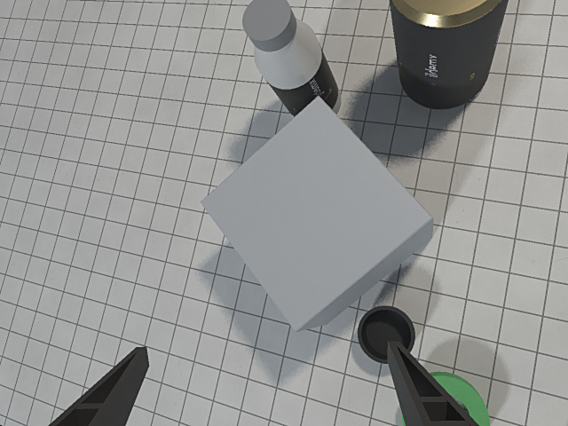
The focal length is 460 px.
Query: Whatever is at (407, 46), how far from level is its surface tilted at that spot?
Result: Approx. 90°.
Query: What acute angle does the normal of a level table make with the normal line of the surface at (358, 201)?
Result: Approx. 0°.
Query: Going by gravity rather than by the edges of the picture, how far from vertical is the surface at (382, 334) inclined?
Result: Approx. 90°.
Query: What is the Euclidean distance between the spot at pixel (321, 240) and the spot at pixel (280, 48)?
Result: Approx. 11.8 centimeters.
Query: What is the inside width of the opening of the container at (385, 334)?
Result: Approx. 3.3 centimeters.
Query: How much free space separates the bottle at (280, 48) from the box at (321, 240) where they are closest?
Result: Approx. 2.0 centimeters.
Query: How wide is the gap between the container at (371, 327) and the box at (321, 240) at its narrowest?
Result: Approx. 1.3 centimeters.
